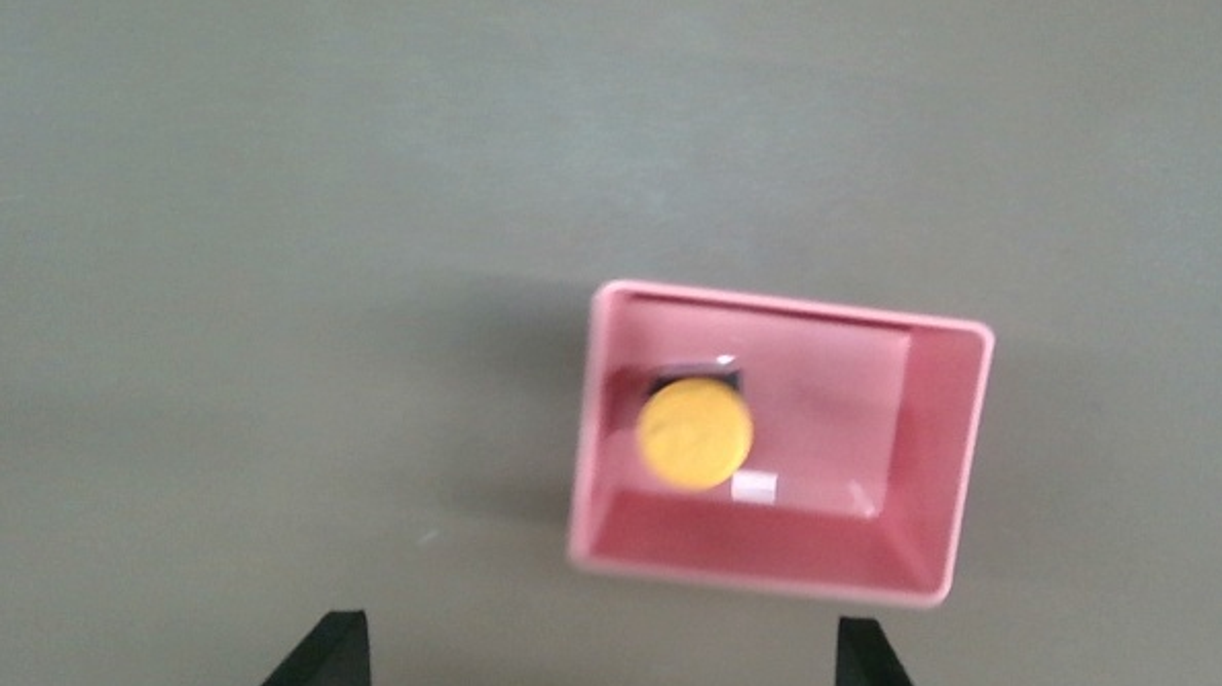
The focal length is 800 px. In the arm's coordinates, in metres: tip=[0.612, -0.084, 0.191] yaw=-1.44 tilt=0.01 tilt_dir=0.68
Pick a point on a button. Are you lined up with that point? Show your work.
Button: pixel (693, 434)
Where the gripper would land: (637, 433)
Error right in the picture ≈ 0.022 m
Error up in the picture ≈ 0.017 m
Picture right, in the arm's axes = (cos(yaw), sin(yaw)) = (cos(-1.44), sin(-1.44)) = (0.130, -0.991)
Picture up, in the arm's axes = (-sin(yaw), cos(yaw)) = (0.991, 0.130)
Move = error right × picture right + error up × picture up = 0.022 × (0.130, -0.991) + 0.017 × (0.991, 0.130) = (0.020, -0.020) m
Goal = tip + move = (0.612, -0.084) + (0.020, -0.020) = (0.632, -0.104) m
Distance to move = √(0.020² + (-0.020)²) = 0.028 m
Lined up (within 0.02 m)? 0.028 ≥ 0.02, so no
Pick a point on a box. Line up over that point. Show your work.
Box: pixel (935, 471)
Where the gripper would land: (637, 433)
Error right in the picture ≈ 0.120 m
Error up in the picture ≈ -0.008 m
Picture right, in the arm's axes = (cos(yaw), sin(yaw)) = (cos(-1.44), sin(-1.44)) = (0.130, -0.991)
Picture up, in the arm's axes = (-sin(yaw), cos(yaw)) = (0.991, 0.130)
Move = error right × picture right + error up × picture up = 0.120 × (0.130, -0.991) + (-0.008) × (0.991, 0.130) = (0.008, -0.120) m
Goal = tip + move = (0.612, -0.084) + (0.008, -0.120) = (0.620, -0.204) m
Distance to move = √(0.008² + (-0.120)²) = 0.120 m
Lined up before moving (within 0.02 m)? 0.120 ≥ 0.02, so no
